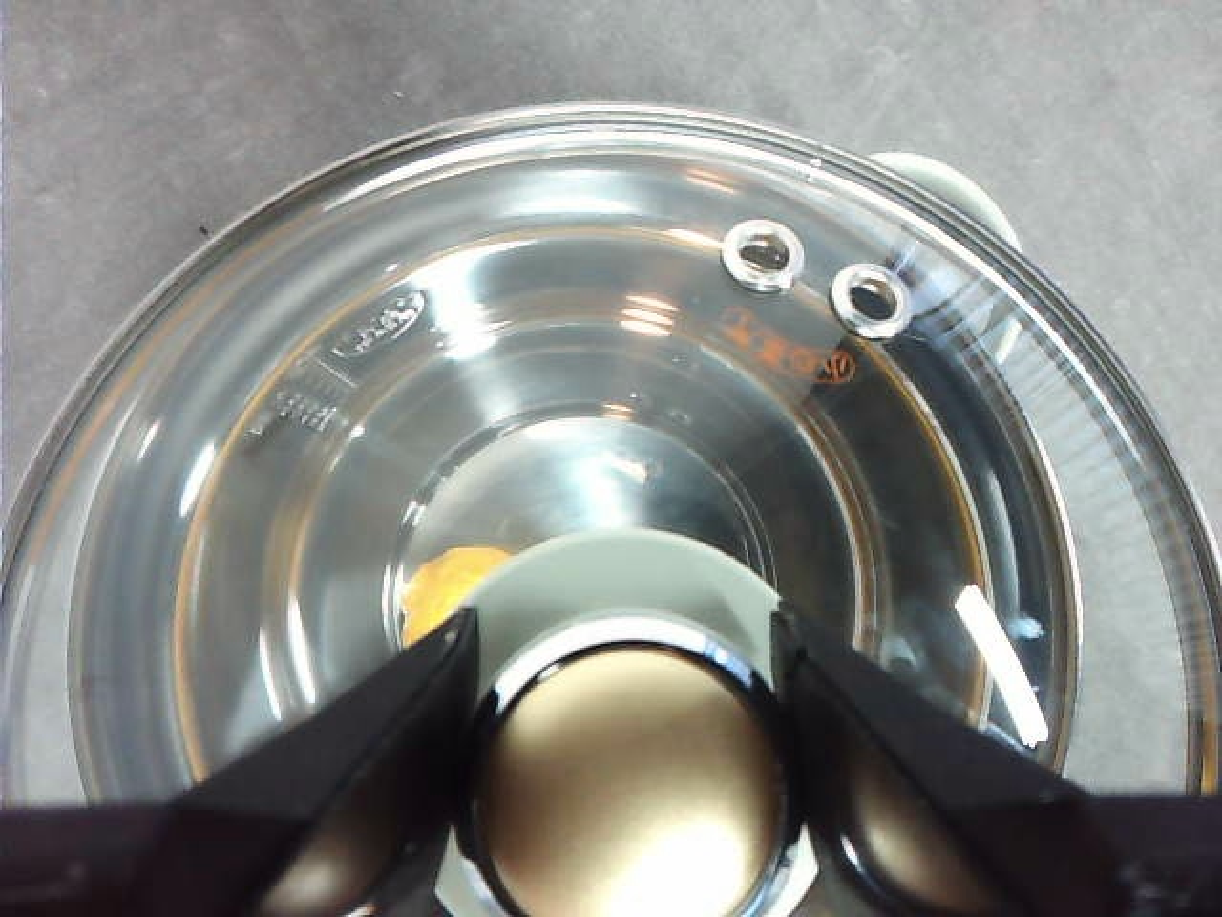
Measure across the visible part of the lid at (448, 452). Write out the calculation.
Real size ≈ 21.5 cm
Opposite edges: (41, 457), (1164, 445)
Size in pixels = √((1164 - 41)² + (457 - 445)²) = 1123 px
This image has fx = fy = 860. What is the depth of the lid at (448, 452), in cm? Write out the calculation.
Distance from the camera = focal length × real size / size in pixels = 860 × 21.5 / 1123 = 16.5 cm
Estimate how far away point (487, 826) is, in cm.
10.1
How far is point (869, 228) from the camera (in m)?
0.18
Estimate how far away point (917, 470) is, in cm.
19.3
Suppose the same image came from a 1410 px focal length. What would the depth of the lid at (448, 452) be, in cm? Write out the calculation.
Distance from the camera = focal length × real size / size in pixels = 1410 × 21.5 / 1123 = 27.0 cm
